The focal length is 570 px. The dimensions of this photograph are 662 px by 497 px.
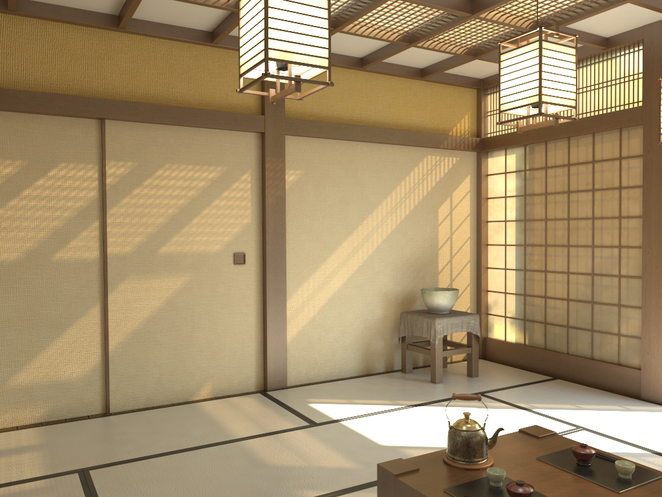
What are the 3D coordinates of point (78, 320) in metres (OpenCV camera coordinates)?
(-1.89, 0.53, 4.29)

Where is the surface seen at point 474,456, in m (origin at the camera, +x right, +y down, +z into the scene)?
(0.62, 0.89, 2.46)

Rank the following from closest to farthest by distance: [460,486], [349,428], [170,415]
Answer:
[460,486] < [349,428] < [170,415]

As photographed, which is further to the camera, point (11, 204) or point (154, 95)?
point (154, 95)

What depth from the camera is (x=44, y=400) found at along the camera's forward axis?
4.18 meters

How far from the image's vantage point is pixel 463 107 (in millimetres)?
6089

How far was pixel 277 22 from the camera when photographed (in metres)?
1.69

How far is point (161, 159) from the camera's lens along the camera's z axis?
4543 mm

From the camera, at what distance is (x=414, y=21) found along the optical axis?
14.3 ft

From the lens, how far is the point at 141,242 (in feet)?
14.7

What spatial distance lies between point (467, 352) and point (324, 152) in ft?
7.46

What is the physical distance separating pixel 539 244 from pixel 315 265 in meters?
2.21

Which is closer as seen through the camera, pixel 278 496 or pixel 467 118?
pixel 278 496

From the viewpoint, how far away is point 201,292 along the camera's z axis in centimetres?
472

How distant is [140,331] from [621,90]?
4.42 m

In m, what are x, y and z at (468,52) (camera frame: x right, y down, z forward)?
(1.20, -1.72, 5.03)

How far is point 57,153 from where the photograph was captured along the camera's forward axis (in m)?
4.20

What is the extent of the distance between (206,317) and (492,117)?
144 inches

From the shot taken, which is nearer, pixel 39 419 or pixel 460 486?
pixel 460 486

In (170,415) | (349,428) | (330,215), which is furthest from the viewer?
(330,215)

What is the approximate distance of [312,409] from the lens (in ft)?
14.4

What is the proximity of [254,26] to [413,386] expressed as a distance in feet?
12.9

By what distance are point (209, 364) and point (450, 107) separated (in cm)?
355
